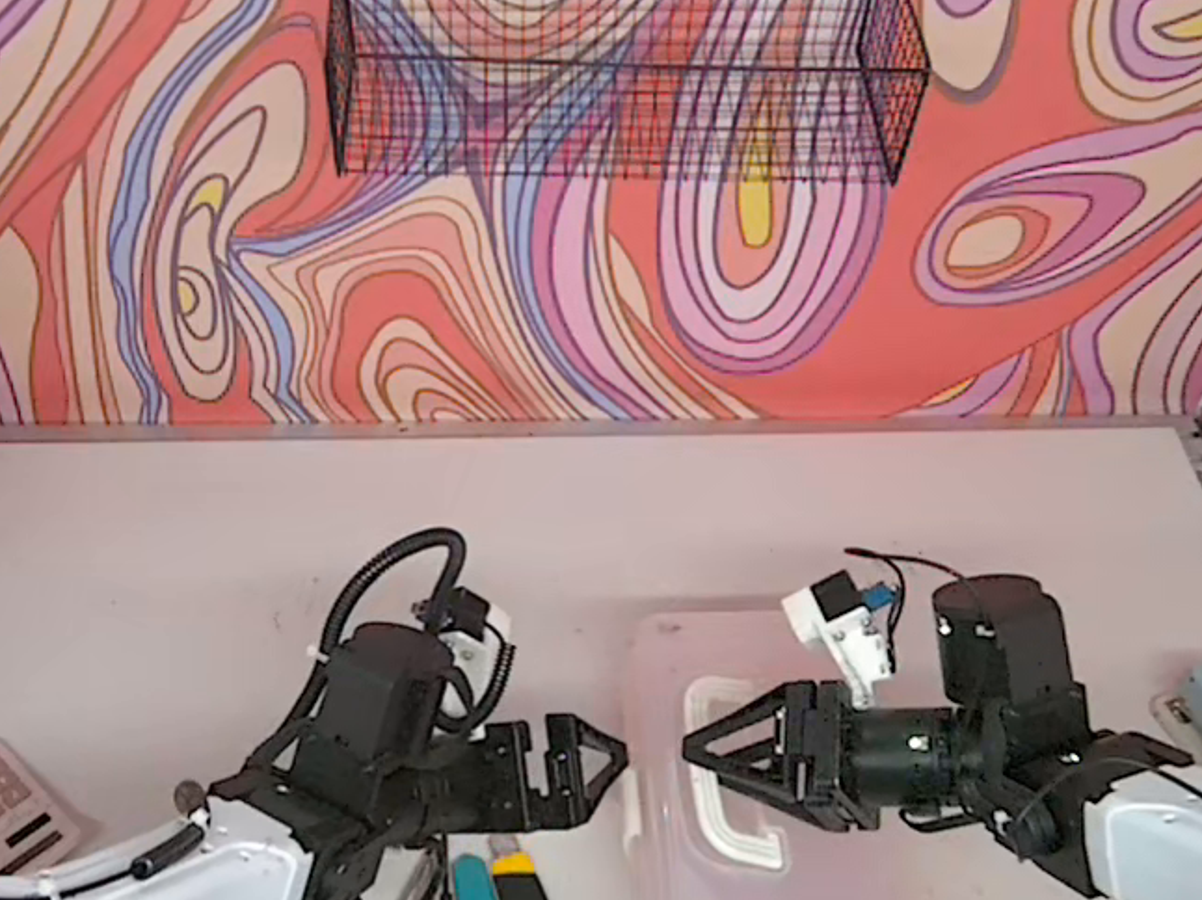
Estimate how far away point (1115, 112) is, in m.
1.058
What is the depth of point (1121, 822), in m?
0.628
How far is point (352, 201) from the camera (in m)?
1.113
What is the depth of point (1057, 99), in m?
1.046
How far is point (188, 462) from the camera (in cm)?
126.2
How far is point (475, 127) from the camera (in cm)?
104.9
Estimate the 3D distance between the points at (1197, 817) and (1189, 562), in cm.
64.2
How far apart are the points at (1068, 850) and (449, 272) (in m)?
0.712
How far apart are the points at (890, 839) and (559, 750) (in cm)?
21.9
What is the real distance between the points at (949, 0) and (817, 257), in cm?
23.2
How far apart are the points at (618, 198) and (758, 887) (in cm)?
57.5
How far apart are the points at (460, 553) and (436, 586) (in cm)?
3.7
